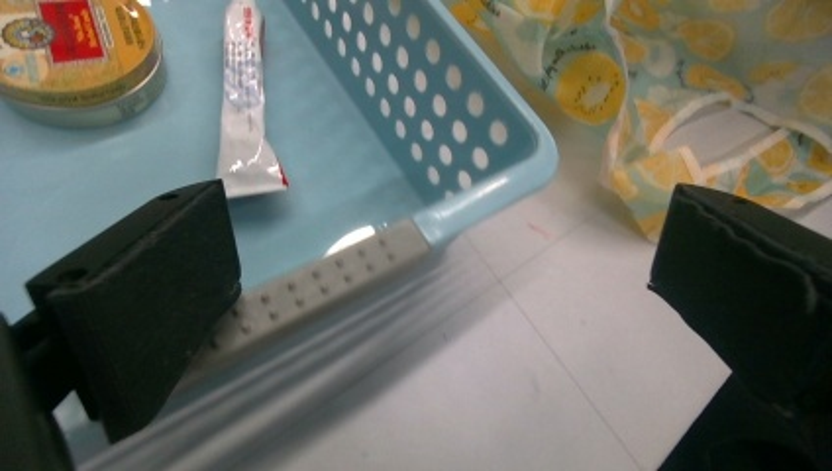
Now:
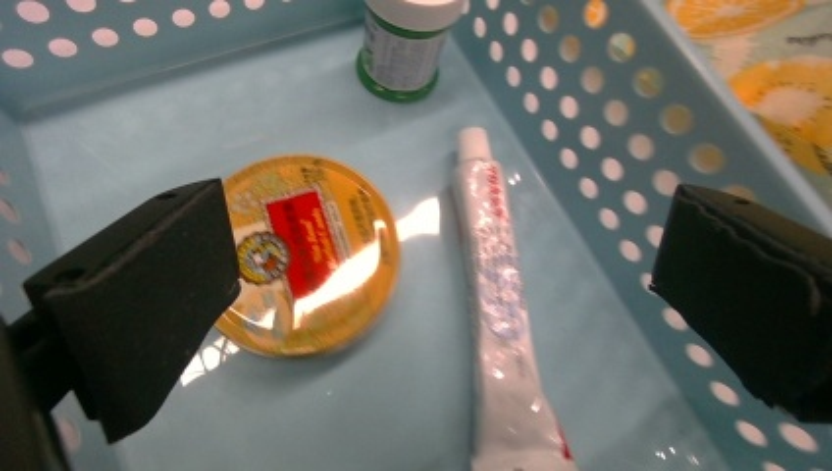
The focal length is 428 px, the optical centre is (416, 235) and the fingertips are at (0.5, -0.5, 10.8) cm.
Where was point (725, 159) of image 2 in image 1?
out of view
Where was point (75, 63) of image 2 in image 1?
out of view
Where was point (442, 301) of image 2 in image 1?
[208, 105]
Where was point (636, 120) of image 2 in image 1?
out of view
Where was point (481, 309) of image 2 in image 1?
[224, 90]
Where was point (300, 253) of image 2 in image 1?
[65, 34]
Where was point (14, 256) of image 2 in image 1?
out of view
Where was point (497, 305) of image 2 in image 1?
[237, 88]
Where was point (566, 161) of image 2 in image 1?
[314, 14]
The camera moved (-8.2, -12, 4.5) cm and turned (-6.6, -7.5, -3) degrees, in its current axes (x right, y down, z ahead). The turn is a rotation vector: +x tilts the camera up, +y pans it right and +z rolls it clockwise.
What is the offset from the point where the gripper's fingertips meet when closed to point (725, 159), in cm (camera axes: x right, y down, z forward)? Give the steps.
In image 1: out of view, so can't triangulate
Depth by eye ≈ 12.3 cm
Right of the camera = (x - centre x) · depth / focal length = (725 - 416) · 12.3 / 428 = 8.9 cm
Down from the camera = (y - centre y) · depth / focal length = (159 - 235) · 12.3 / 428 = -2.2 cm
From the fingertips = (right, down, depth) - fingertips = (8.9, -2.2, 12.3) - (0.5, -0.5, 10.8) = (8.4, -1.7, 1.5) cm
Between the fingers? no
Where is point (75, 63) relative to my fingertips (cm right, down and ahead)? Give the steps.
In image 1: out of view, so can't triangulate
Depth by eye ≈ 16.7 cm
Right of the camera ≈ -13.5 cm
Down from the camera ≈ -6.8 cm
From the fingertips = (right, down, depth) - fingertips = (-13.5, -6.8, 16.7) - (0.5, -0.5, 10.8) = (-14.0, -6.3, 5.9) cm
Between the fingers? no
